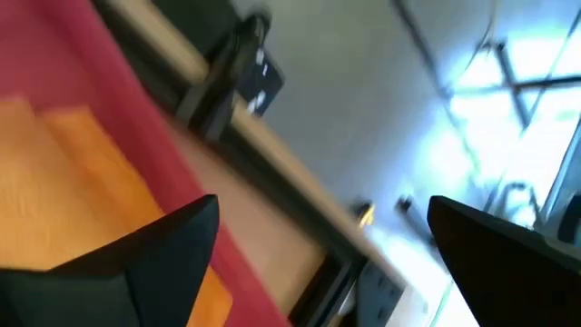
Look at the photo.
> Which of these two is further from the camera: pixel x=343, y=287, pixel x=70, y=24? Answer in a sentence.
Pixel x=343, y=287 lies farther out.
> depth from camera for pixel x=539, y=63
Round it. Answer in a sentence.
That's 227 cm.
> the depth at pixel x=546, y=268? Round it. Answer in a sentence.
The depth is 6 cm.
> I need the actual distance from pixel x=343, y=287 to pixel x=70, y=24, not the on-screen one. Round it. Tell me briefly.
roughly 24 cm
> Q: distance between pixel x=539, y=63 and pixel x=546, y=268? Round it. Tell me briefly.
Roughly 301 cm in a straight line.
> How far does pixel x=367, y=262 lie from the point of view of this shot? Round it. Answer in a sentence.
That's 25 cm.
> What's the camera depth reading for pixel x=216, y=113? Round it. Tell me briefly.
16 cm.
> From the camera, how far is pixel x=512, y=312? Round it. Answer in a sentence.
That's 7 cm.
